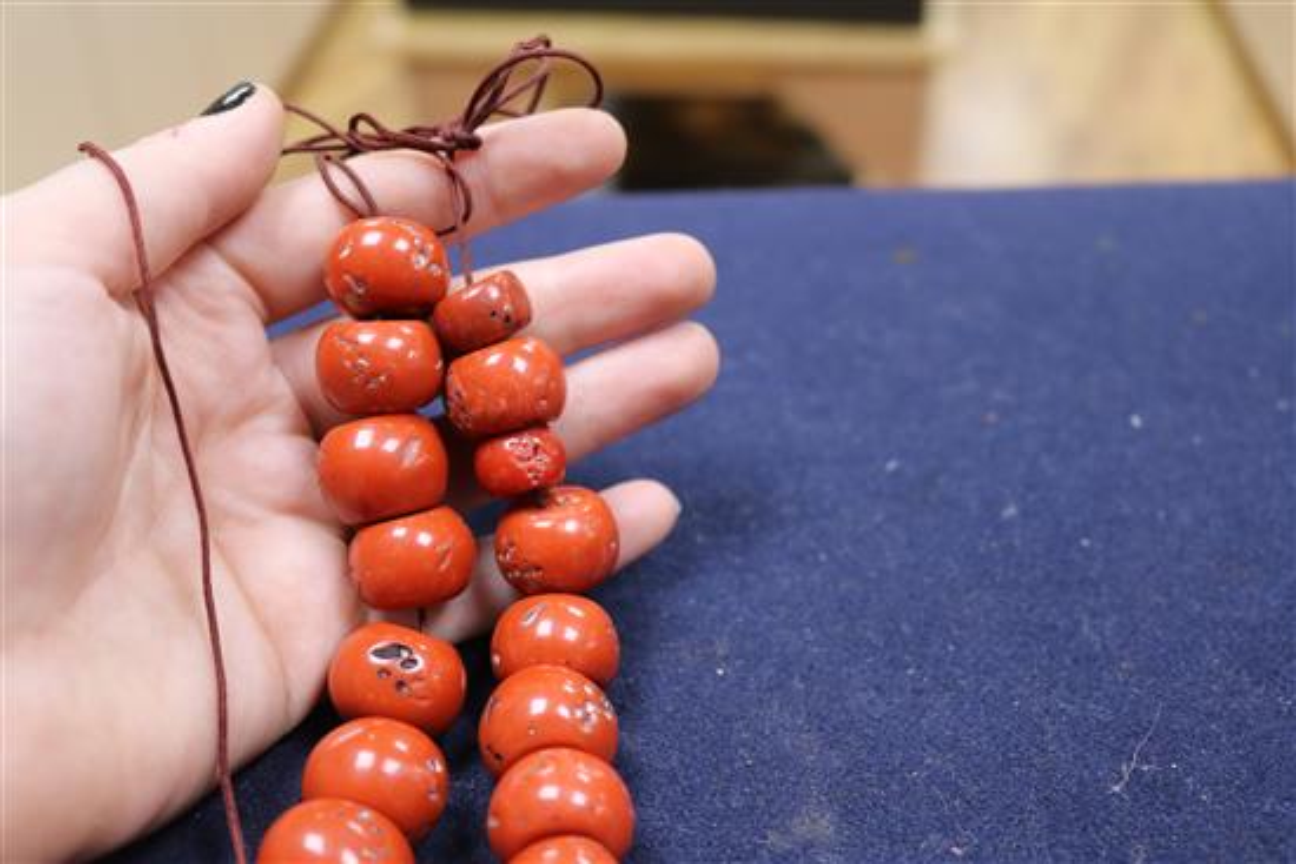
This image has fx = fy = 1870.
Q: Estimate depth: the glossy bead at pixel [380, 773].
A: 31.2 centimetres
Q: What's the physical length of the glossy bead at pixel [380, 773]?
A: 2.4 centimetres
